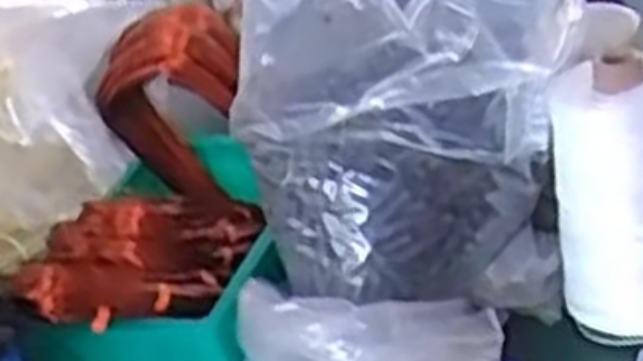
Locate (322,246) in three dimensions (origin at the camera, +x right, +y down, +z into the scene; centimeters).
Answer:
(0.1, 4.0, 72.7)

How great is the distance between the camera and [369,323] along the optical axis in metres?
0.679

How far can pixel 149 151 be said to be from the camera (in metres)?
0.969

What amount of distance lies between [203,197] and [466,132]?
316 millimetres

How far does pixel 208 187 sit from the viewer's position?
3.193 ft

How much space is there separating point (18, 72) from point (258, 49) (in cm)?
28.3

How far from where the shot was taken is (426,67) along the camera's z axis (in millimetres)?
666

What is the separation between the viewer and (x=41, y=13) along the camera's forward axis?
95.2 centimetres

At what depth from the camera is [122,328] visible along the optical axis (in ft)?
2.493

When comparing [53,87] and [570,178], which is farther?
[53,87]

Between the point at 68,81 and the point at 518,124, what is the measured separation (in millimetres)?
395

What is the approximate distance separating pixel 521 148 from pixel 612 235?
0.081 m

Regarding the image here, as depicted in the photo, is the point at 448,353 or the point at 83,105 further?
the point at 83,105

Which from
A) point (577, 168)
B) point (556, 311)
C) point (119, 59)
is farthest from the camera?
point (119, 59)

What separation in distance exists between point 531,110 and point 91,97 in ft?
1.272

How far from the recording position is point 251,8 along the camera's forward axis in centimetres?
74.0

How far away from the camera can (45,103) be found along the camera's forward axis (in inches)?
37.04

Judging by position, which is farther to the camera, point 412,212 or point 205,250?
point 205,250

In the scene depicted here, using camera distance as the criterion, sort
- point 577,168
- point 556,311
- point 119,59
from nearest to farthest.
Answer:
point 577,168 → point 556,311 → point 119,59

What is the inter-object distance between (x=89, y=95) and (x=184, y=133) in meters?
0.079

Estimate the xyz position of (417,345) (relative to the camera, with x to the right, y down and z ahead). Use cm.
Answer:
(5.6, 9.6, 69.2)

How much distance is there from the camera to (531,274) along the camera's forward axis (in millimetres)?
765

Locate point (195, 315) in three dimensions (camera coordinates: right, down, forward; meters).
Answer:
(-0.080, 0.087, 0.775)
